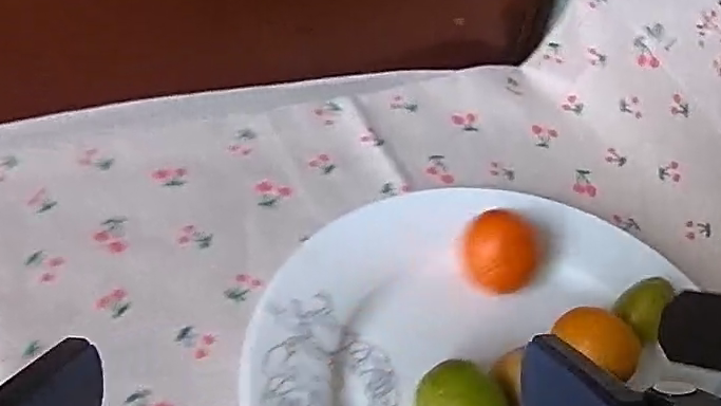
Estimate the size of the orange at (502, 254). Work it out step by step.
Real size ≈ 3.4 cm
Edge pixels: (502, 208), (502, 294)
Apparent size = 294 − 208 = 86 px
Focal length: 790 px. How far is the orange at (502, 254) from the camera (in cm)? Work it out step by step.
Depth = focal length × real size ÷ apparent size = 790 × 3.4 ÷ 86 = 31.2 cm
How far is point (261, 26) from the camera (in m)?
0.355
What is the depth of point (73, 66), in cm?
32.4
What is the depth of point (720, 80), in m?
0.335
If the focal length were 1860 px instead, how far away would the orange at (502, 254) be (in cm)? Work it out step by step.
Depth = focal length × real size ÷ apparent size = 1860 × 3.4 ÷ 86 = 73.5 cm
